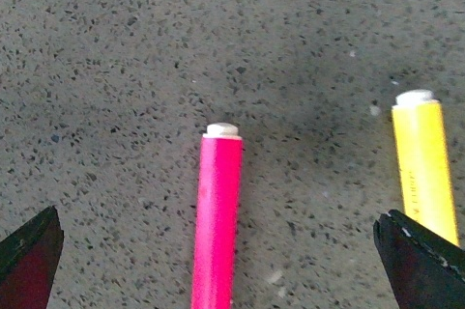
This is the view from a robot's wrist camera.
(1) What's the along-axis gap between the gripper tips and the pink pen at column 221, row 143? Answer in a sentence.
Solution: Along where the gripper points, the separation between its tips and the pink pen at column 221, row 143 is 2 in.
